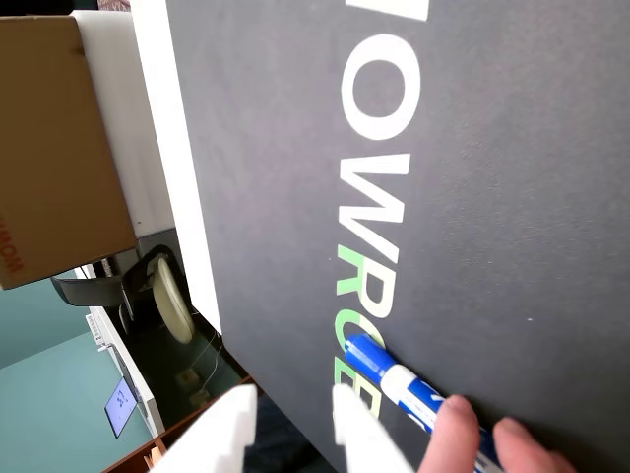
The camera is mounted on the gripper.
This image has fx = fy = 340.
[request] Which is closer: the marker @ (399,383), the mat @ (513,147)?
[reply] mat
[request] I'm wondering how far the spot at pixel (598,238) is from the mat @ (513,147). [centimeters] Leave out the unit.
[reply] 3.7
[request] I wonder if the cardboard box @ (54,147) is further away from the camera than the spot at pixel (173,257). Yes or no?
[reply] No
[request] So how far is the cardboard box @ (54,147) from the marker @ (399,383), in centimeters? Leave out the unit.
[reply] 67.2
